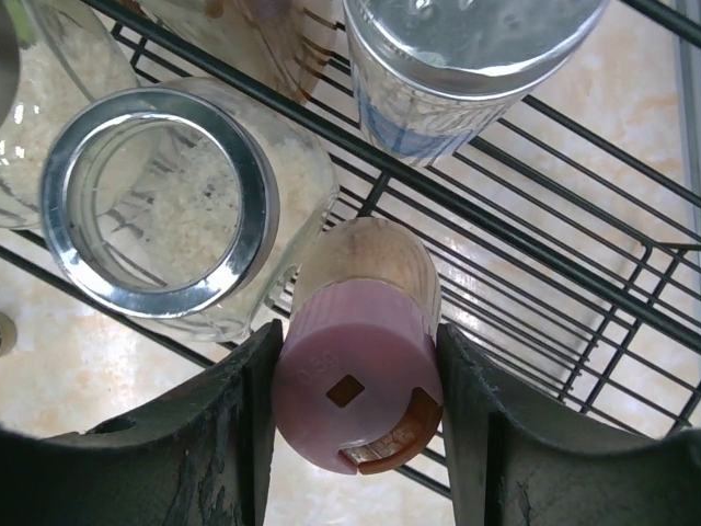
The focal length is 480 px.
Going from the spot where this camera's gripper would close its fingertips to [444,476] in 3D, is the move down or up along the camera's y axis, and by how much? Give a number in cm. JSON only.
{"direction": "down", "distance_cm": 16.1}

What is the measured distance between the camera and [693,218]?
14.77 inches

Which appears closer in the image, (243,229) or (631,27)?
(243,229)

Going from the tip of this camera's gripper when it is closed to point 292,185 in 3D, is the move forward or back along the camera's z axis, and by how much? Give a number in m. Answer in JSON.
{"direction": "forward", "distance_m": 0.058}

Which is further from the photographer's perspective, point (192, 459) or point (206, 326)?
point (206, 326)

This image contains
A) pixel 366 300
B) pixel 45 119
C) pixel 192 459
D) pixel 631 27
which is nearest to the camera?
pixel 192 459

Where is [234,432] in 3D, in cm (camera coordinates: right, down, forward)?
(-2.1, 3.1, 8.9)

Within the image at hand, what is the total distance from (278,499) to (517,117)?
0.38 metres

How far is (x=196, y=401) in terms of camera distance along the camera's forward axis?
86mm

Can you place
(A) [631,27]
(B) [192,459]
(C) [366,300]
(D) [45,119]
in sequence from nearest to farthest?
(B) [192,459]
(C) [366,300]
(D) [45,119]
(A) [631,27]

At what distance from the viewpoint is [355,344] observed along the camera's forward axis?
0.382 feet

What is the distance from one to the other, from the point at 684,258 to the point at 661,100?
0.13 m

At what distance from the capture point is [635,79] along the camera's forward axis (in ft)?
1.21

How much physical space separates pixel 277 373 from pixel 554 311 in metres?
0.32

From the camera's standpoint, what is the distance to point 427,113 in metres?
0.12

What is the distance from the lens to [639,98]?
14.52 inches

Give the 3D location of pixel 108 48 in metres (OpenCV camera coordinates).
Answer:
(-0.097, -0.086, 0.194)

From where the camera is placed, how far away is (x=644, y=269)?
1.242 ft

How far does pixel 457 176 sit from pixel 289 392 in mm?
296

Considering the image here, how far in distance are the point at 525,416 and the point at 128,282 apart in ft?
0.39

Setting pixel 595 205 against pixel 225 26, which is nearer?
pixel 225 26

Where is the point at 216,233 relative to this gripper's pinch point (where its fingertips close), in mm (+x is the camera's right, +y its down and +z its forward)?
(-66, -35, 76)

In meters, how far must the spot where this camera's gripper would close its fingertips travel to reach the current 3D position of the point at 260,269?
0.04

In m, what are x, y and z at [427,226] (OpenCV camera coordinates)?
(0.063, -0.030, 0.382)

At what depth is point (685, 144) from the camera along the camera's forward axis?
0.37 metres

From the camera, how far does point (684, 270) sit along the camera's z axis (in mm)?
381

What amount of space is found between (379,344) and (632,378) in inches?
14.35
